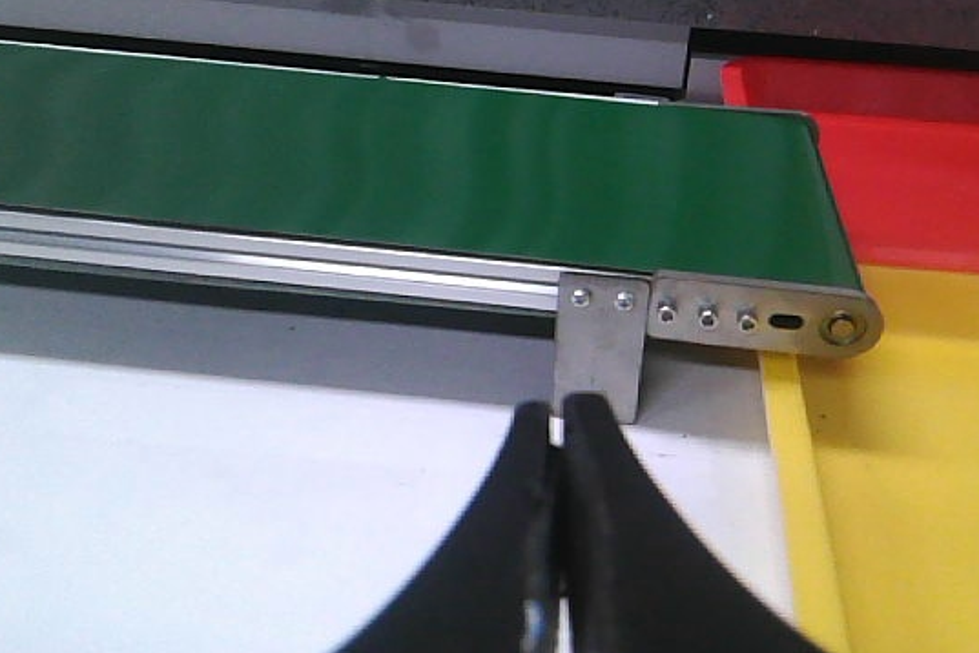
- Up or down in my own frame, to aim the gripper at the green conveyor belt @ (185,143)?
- Down
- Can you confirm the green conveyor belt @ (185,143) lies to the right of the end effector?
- No
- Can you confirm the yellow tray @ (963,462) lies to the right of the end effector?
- Yes
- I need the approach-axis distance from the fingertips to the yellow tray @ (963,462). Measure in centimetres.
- 19.2cm
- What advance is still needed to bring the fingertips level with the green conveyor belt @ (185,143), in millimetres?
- 279mm
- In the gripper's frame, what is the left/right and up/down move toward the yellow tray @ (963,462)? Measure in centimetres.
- Right 15.0cm / down 13.3cm
